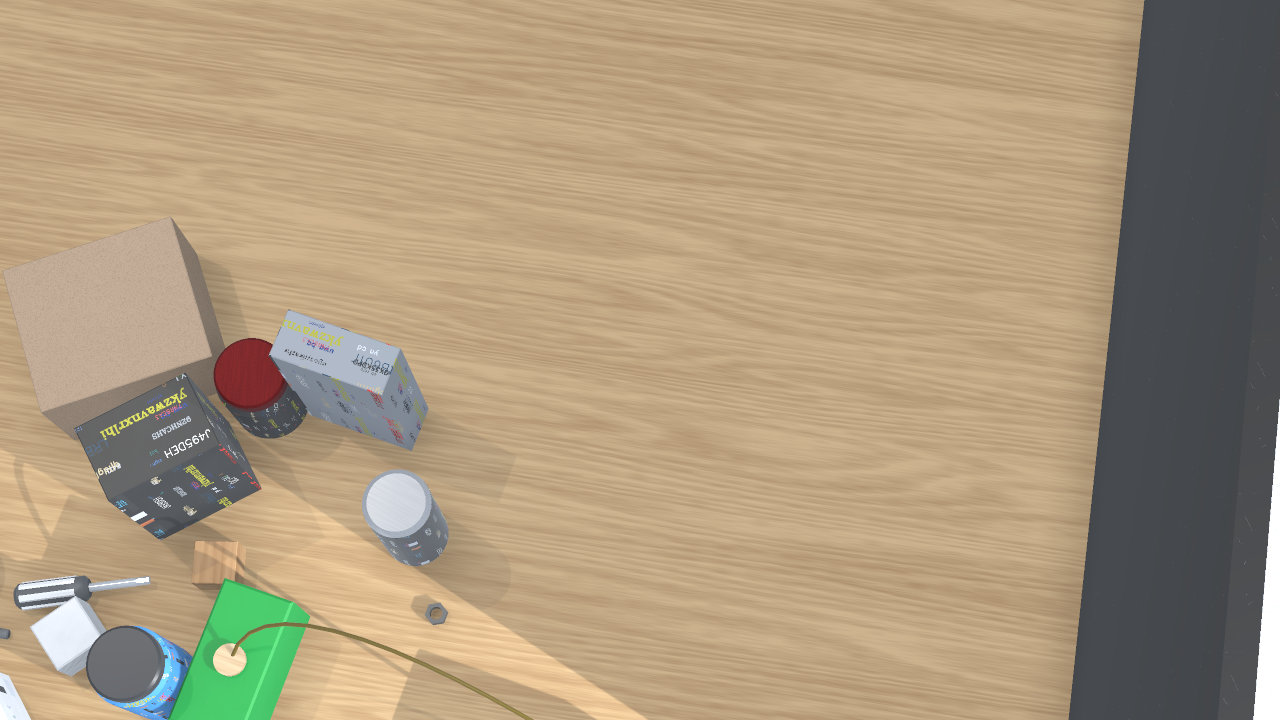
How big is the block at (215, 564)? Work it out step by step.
Actual size ≈ 4.0 cm
Edge pixels: (193, 564), (244, 566)
Apparent size = √((244 - 193)² + (566 - 564)²) = 51 px
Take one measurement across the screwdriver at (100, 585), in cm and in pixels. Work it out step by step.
Actual size ≈ 10.8 cm
Edge pixels: (14, 597), (150, 579)
Apparent size = √((150 - 14)² + (597 - 579)²) = 137 px
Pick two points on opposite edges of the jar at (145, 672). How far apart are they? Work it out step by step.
Actual size ≈ 7.6 cm
Edge pixels: (89, 650), (180, 686)
Apparent size = √((180 - 89)² + (686 - 650)²) = 98 px
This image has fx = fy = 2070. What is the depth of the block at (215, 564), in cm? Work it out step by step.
Distance = focal length × actual size / apparent size = 2070 × 4.0 / 51 = 162.4 cm
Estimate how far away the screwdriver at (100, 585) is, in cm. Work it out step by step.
Distance = focal length × actual size / apparent size = 2070 × 10.8 / 137 = 163.2 cm
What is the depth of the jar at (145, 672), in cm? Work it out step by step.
Distance = focal length × actual size / apparent size = 2070 × 7.6 / 98 = 160.5 cm
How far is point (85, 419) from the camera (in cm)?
167.5
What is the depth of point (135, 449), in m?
1.54
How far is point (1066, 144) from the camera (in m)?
1.77
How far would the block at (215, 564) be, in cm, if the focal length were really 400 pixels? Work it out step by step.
Distance = focal length × actual size / apparent size = 400 × 4.0 / 51 = 31.4 cm
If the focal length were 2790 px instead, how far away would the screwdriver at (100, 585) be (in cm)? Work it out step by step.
Distance = focal length × actual size / apparent size = 2790 × 10.8 / 137 = 219.9 cm
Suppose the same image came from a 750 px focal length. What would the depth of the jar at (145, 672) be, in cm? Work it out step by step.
Distance = focal length × actual size / apparent size = 750 × 7.6 / 98 = 58.2 cm
